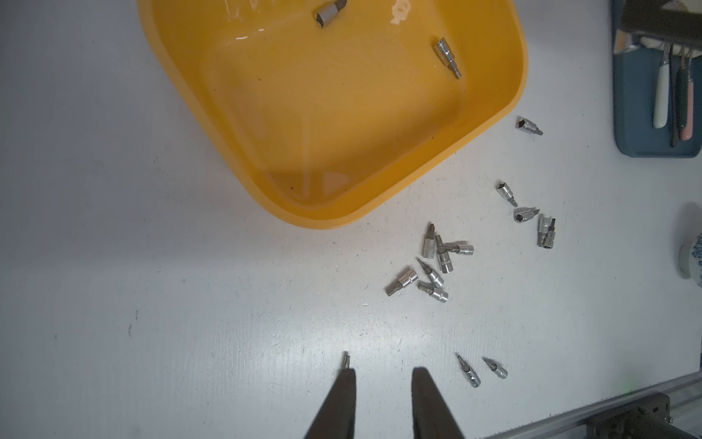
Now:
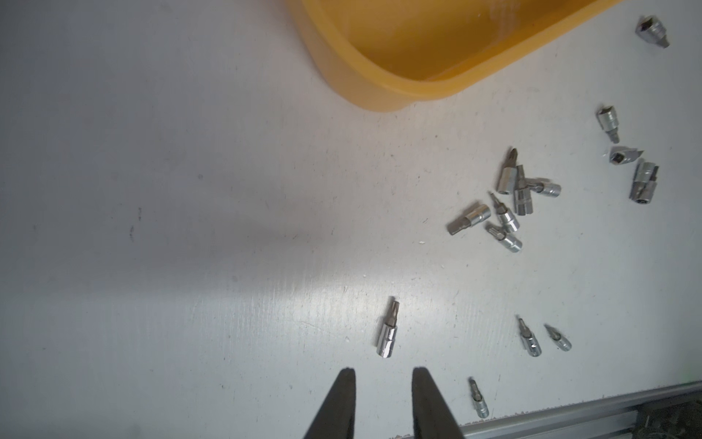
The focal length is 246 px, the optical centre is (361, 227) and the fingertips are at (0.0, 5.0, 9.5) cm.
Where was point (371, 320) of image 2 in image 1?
[328, 373]
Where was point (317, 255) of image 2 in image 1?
[278, 326]
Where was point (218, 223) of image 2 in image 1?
[198, 312]
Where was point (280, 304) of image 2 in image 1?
[250, 371]
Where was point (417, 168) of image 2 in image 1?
[355, 249]
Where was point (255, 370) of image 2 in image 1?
[231, 429]
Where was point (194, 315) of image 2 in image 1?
[178, 389]
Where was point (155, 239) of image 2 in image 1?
[147, 332]
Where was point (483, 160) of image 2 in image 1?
[408, 235]
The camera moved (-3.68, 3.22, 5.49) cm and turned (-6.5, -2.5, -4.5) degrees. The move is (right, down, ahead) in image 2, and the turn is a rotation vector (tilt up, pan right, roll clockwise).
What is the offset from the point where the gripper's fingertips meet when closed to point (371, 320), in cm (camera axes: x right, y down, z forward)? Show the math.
Match in image 1: (328, 373)
Lens distortion: small
Corrected for the turn = (328, 373) rotated by (6.5, 2.5, 4.5) degrees = (331, 334)
Disparity in x = 331 - 371 = -40 px
Pixels from centre = 331 - 361 = -30 px
Depth = (focal length * move right - pixels from centre * move ahead) / disparity = (246 * (-3.68) - (-30) * 5.49) / (-40) = (-905.28 - (-164.7)) / (-40) = -740.58 / (-40) = 18.5 cm
Right of the camera ≈ 0.7 cm
Down from the camera ≈ 6.5 cm
Offset = (right, down, depth) - fingertips = (0.7, 6.5, 18.5) - (0.0, 5.0, 9.5) = (0.7, 1.5, 9.0) cm
Between the fingers? no
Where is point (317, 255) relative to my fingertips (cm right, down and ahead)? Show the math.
Match in image 1: (278, 326)
Lens distortion: small, but non-square pixels can throw off triangulation
Depth ≈ 16.7 cm
Right of the camera = (x - centre x) * depth / focal length = (317 - 361) * 16.7 / 246 = -3.0 cm
Down from the camera = (y - centre y) * depth / focal length = (255 - 227) * 16.7 / 246 = 1.9 cm
Offset = (right, down, depth) - fingertips = (-3.0, 1.9, 16.7) - (0.0, 5.0, 9.5) = (-3.0, -3.1, 7.2) cm
Between the fingers? no
